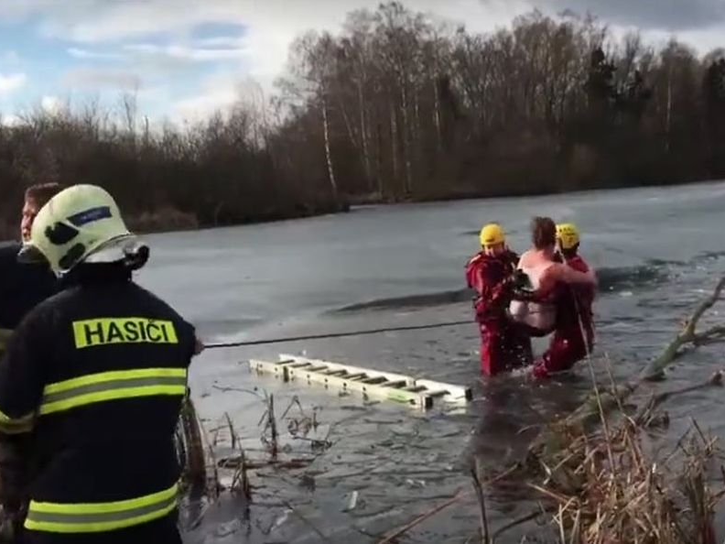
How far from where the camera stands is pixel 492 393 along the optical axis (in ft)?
29.6

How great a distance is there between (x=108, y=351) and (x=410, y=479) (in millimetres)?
4054

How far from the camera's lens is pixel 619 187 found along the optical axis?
59.0m

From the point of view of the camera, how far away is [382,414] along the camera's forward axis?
849 centimetres

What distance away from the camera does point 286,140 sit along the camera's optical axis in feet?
172

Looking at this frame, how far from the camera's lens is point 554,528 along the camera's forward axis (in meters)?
5.48

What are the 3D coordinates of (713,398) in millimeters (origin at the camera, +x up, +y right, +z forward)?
(-1025, 2838, 8512)

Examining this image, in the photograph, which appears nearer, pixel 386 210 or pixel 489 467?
pixel 489 467

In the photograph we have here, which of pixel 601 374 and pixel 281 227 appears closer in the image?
pixel 601 374

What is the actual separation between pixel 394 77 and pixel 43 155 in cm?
2054

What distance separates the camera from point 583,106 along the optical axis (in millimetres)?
66045

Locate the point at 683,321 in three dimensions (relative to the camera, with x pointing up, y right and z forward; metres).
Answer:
(-0.54, 3.47, 11.38)

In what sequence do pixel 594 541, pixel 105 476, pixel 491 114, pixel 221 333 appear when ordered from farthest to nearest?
pixel 491 114 > pixel 221 333 > pixel 594 541 > pixel 105 476

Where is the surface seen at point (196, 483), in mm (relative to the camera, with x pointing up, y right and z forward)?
(-1308, -1030, 6529)

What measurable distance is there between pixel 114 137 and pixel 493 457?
38.9 meters

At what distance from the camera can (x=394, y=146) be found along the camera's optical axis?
5269cm

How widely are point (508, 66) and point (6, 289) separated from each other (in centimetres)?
6156

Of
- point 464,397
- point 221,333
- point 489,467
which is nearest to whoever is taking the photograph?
point 489,467

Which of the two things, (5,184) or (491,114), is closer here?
(5,184)

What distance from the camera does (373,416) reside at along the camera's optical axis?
27.7 ft

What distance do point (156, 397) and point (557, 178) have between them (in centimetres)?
5632

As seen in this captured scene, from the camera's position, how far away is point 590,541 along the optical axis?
446cm

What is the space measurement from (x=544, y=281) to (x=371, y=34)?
46348 mm
